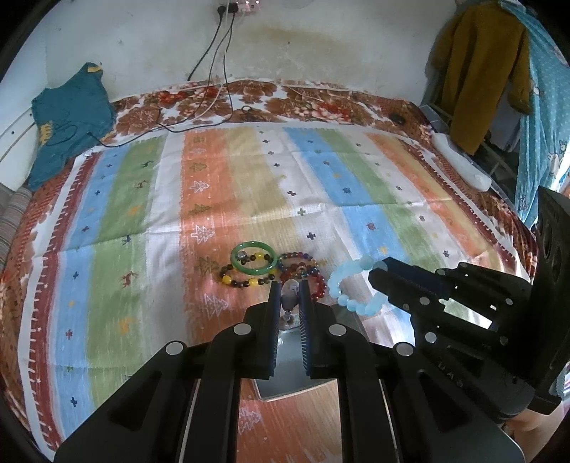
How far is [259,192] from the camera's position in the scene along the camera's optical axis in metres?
0.450

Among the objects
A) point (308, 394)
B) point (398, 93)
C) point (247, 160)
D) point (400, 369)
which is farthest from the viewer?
point (398, 93)

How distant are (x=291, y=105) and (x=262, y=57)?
29.4cm

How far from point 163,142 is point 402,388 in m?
0.690

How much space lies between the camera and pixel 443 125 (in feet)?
3.005

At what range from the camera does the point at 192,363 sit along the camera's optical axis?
0.208 ft

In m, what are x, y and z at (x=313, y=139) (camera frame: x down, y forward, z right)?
(-0.307, 0.653, 0.080)

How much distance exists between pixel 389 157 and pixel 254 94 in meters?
0.589

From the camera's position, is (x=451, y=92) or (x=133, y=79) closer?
(x=133, y=79)

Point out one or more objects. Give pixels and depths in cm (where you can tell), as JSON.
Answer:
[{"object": "teal garment", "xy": [67, 118]}, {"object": "mustard coat", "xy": [477, 71]}, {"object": "white power strip", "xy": [459, 160], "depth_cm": 76.8}, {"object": "light blue bead bracelet", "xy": [351, 285]}, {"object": "striped cloth", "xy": [249, 177], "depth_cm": 47.8}, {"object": "grey box", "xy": [285, 363], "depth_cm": 25.3}]

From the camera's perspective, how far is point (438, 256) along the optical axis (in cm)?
42.8

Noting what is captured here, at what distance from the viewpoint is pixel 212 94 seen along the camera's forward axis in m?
0.723

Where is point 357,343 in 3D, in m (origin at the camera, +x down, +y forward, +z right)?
(0.039, 0.069, 0.024)

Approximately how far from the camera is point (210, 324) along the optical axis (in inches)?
10.57

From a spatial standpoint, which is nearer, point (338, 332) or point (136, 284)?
point (338, 332)

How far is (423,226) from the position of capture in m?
0.487

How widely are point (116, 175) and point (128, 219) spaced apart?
0.613ft

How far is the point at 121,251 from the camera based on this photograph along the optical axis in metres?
0.302
